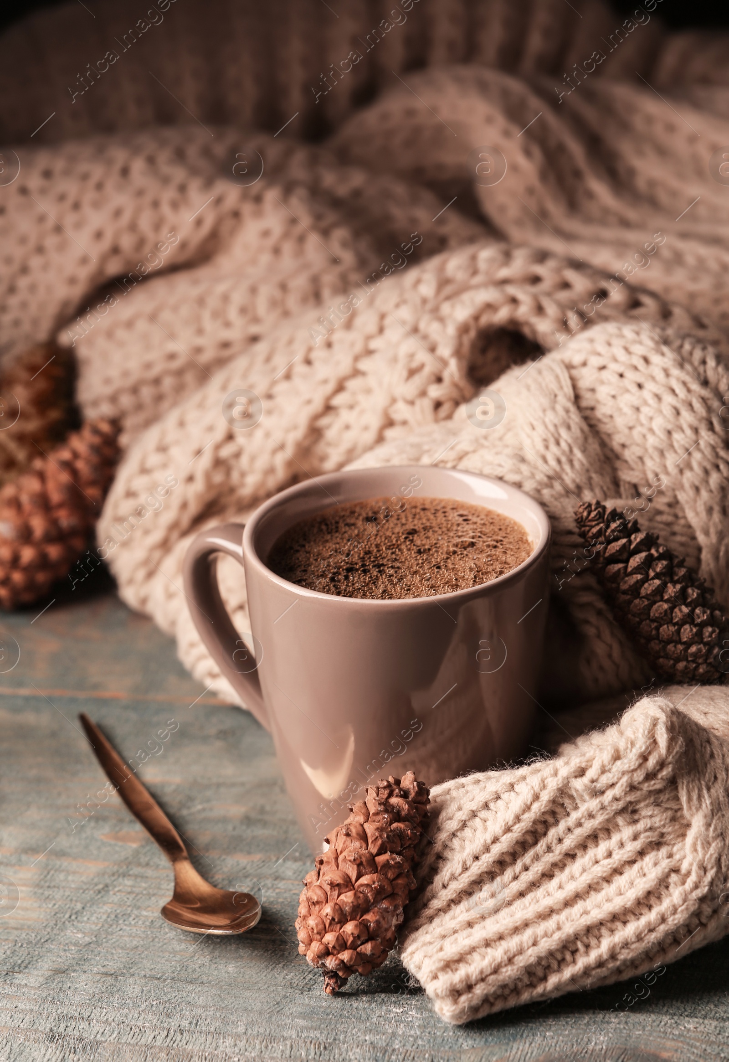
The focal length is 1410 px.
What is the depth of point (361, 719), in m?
0.39
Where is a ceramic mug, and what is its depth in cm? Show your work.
Location: (376, 650)
Endpoints: (201, 634), (538, 663)
Size in pixels = √((538 - 201)² + (663 - 634)²) = 338 px
True size ≈ 9.5 cm
Distance = focal length · true size / size in pixels = 1410 · 9.5 / 338 = 39.6 cm
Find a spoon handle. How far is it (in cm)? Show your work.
Location: (135, 795)
Endpoints: (79, 715), (181, 858)
Size in pixels = √((181 - 79)² + (858 - 715)²) = 176 px
True size ≈ 5.6 cm
Distance = focal length · true size / size in pixels = 1410 · 5.6 / 176 = 44.9 cm
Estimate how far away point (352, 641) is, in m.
0.38
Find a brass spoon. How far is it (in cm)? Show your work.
Location: (189, 884)
Endpoints: (79, 716), (229, 932)
Size in pixels = √((229 - 79)² + (932 - 716)²) = 263 px
True size ≈ 7.7 cm
Distance = focal length · true size / size in pixels = 1410 · 7.7 / 263 = 41.3 cm
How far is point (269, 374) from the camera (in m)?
0.52
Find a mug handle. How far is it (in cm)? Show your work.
Location: (218, 613)
Endpoints: (201, 532), (269, 729)
Size in pixels = √((269 - 201)² + (729 - 532)²) = 208 px
True size ≈ 6.5 cm
Distance = focal length · true size / size in pixels = 1410 · 6.5 / 208 = 44.1 cm
